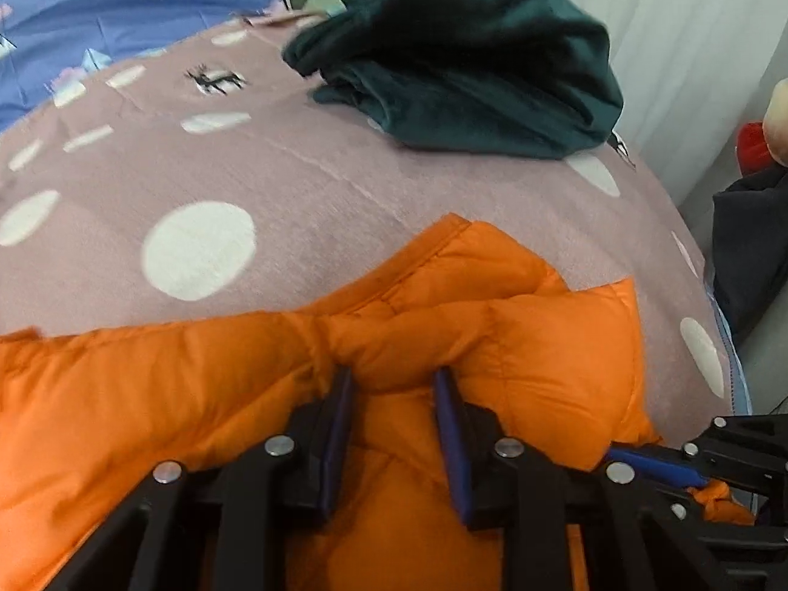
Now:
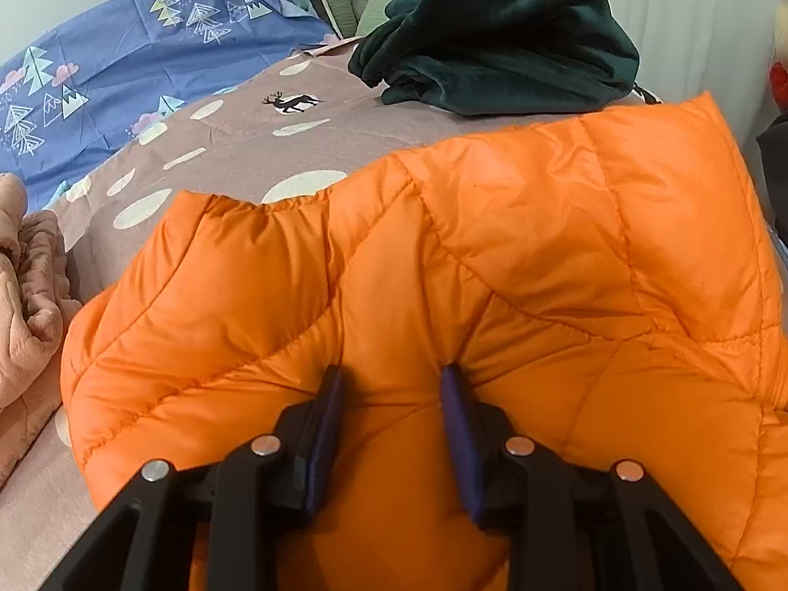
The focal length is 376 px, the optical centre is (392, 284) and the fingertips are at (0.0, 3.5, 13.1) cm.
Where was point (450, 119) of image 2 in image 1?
[389, 147]
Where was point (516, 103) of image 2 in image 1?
[472, 141]
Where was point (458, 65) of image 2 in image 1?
[412, 83]
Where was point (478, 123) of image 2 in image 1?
[422, 159]
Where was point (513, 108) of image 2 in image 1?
[467, 146]
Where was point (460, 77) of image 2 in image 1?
[412, 102]
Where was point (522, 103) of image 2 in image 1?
[479, 142]
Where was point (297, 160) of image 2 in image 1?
[198, 178]
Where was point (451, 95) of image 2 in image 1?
[397, 124]
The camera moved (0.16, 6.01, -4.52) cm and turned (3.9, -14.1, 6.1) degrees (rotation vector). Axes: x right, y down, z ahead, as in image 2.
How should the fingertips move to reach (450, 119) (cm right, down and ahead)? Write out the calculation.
In image 1: (389, 147)
Lens distortion: too large to triangulate
Depth by eye: about 30.3 cm
Right of the camera: about 5.1 cm
Down from the camera: about -14.3 cm
From the fingertips = (right, down, depth) - fingertips = (5.1, -14.3, 30.3) - (0.0, 3.5, 13.1) = (5.1, -17.8, 17.2) cm
Is that point where the fingertips would close? no
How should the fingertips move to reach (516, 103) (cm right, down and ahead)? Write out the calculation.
In image 1: (472, 141)
Lens distortion: too large to triangulate
Depth by eye: about 28.1 cm
Right of the camera: about 10.6 cm
Down from the camera: about -15.4 cm
From the fingertips = (right, down, depth) - fingertips = (10.6, -15.4, 28.1) - (0.0, 3.5, 13.1) = (10.6, -18.9, 15.0) cm
Is that point where the fingertips would close? no
